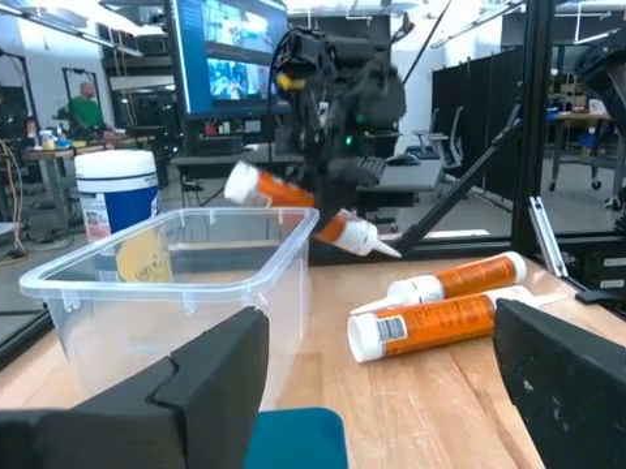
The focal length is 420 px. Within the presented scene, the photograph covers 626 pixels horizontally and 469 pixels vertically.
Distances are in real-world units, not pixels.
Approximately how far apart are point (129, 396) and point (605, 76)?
0.89m

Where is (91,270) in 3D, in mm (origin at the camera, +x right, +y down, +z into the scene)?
(-191, 31, 376)

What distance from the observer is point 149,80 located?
521.6 cm

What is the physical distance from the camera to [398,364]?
1.433ft

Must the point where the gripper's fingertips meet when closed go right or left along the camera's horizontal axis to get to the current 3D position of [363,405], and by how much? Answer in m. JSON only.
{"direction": "right", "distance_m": 0.029}

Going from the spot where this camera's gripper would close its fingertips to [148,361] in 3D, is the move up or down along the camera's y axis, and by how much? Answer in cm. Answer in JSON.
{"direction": "down", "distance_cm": 7.2}

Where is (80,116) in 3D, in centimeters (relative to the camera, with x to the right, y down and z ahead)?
(-259.9, -132.1, 487.5)

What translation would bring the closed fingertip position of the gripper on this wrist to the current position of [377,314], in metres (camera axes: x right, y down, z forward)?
(0.052, 0.064, 0.333)

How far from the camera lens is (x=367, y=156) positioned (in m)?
0.52

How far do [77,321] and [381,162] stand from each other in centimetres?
37.4

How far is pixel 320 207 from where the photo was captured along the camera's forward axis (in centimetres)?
54.5

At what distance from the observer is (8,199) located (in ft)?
12.81

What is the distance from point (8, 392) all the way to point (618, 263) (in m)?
0.92

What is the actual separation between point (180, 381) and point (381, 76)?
499mm

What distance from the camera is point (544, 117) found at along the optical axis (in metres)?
0.68

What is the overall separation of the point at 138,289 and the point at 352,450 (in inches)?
7.95

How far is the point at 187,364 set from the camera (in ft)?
0.24

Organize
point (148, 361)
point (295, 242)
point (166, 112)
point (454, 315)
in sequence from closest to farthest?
point (148, 361) < point (295, 242) < point (454, 315) < point (166, 112)

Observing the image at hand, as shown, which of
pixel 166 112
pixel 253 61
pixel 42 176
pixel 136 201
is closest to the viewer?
pixel 136 201

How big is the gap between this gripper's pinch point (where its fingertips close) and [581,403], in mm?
50

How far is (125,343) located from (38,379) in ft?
0.72

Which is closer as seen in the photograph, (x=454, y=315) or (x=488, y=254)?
(x=454, y=315)

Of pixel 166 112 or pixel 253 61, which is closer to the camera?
pixel 253 61

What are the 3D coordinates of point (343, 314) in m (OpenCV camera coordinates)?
(0.041, 0.106, 0.558)

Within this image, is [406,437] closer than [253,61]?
Yes

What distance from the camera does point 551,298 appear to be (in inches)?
20.01

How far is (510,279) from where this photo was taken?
58.0 cm
